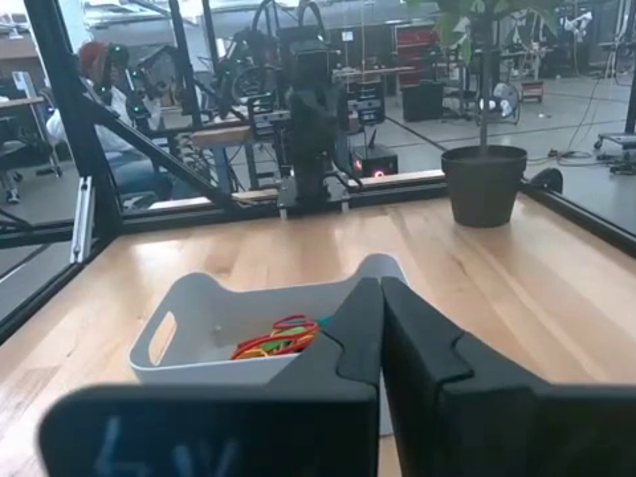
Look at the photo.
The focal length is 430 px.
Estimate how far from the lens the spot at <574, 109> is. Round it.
Approximately 362cm
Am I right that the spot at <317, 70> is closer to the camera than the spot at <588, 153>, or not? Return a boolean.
True
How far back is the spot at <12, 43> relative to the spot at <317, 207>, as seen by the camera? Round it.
Approximately 279cm
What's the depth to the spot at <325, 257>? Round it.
Approximately 58cm
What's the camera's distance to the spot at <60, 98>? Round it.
Approximately 67cm
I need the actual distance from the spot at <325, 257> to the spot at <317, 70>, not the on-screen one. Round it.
Approximately 25cm
